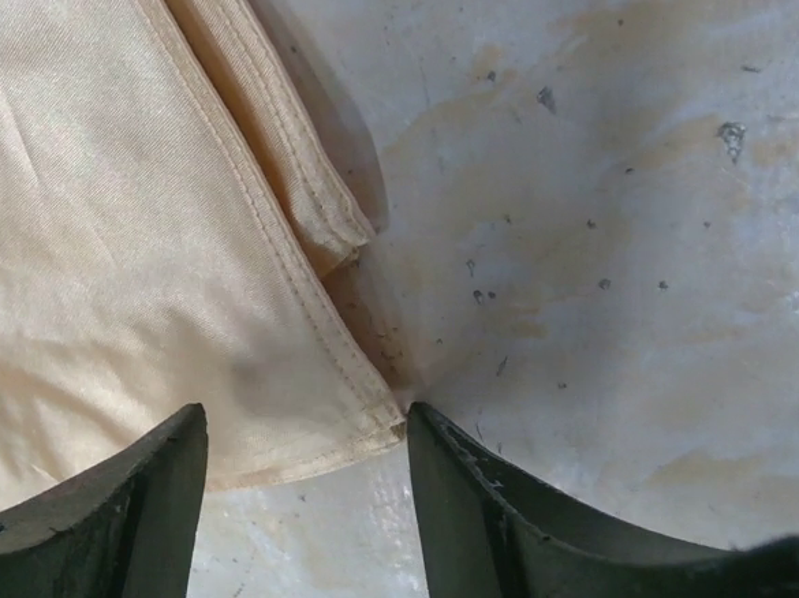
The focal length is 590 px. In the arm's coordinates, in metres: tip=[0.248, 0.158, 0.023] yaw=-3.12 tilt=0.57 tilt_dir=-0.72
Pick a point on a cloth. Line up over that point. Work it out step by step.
Cloth: pixel (32, 279)
Going straight down, the gripper lands at: (323, 395)
Gap right in the image ≈ -0.104 m
Gap up in the image ≈ 0.013 m
Image right, in the arm's axes = (cos(yaw), sin(yaw)) = (cos(-3.12), sin(-3.12)) = (-1.000, -0.022)
Image up, in the arm's axes = (-sin(yaw), cos(yaw)) = (0.022, -1.000)
Move = gap right × image right + gap up × image up = -0.104 × (-1.000, -0.022) + 0.013 × (0.022, -1.000) = (0.104, -0.011) m
New position = tip + move = (0.248, 0.158) + (0.104, -0.011) = (0.352, 0.147) m
Distance to move = √(0.104² + (-0.011)²) = 0.105 m
Lined up before moving (within 0.02 m)? 0.105 ≥ 0.02, so no
